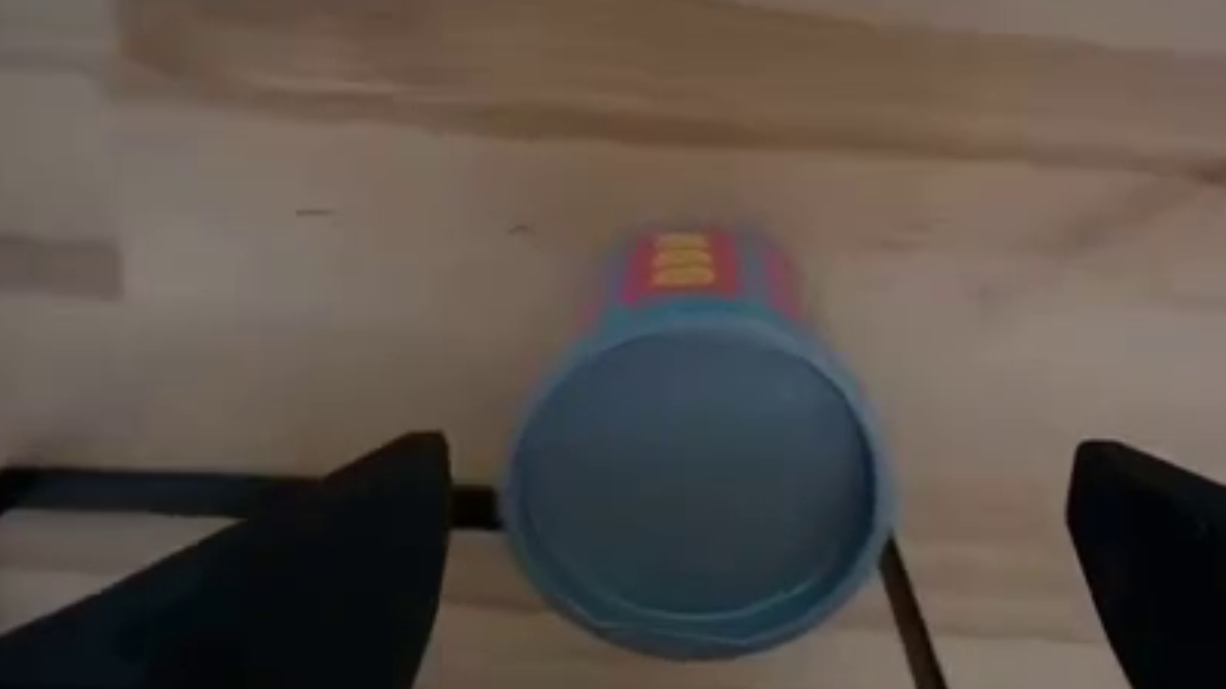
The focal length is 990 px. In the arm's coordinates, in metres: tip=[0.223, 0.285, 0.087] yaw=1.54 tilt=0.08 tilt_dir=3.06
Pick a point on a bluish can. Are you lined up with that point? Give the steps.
Bluish can: at (696, 486)
Going straight down, the gripper lands at: (760, 378)
Offset right in the picture ≈ -0.009 m
Offset up in the picture ≈ -0.018 m
Picture right, in the arm's axes = (cos(yaw), sin(yaw)) = (cos(1.54), sin(1.54)) = (0.031, 1.000)
Picture up, in the arm's axes = (-sin(yaw), cos(yaw)) = (-1.000, 0.031)
Move = offset right × picture right + offset up × picture up = -0.009 × (0.031, 1.000) + (-0.018) × (-1.000, 0.031) = (0.018, -0.010) m
New position = tip + move = (0.223, 0.285) + (0.018, -0.010) = (0.241, 0.275) m
Distance to move = √(0.018² + (-0.010)²) = 0.021 m
Lined up (within 0.02 m)? 0.021 ≥ 0.02, so no
